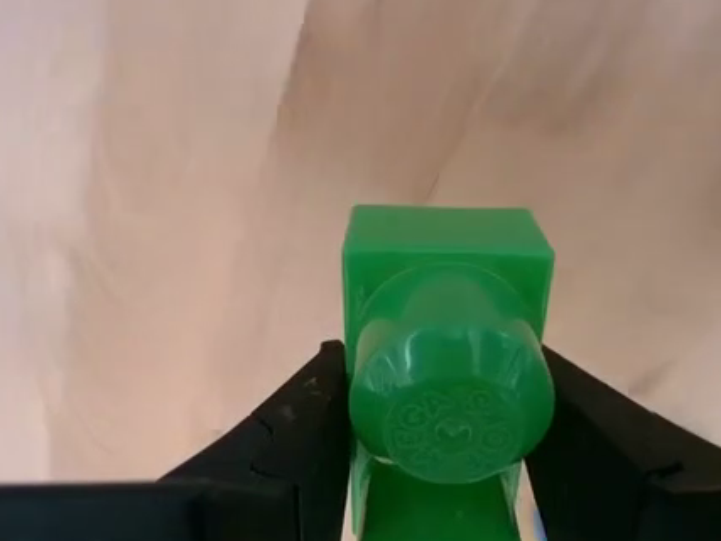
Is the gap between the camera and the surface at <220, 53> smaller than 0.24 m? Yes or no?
yes

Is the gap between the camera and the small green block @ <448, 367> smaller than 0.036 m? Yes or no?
no

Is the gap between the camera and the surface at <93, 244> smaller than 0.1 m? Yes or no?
no

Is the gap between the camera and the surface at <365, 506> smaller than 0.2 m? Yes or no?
yes

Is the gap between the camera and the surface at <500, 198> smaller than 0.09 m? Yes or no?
no

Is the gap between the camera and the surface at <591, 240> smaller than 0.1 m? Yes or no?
no

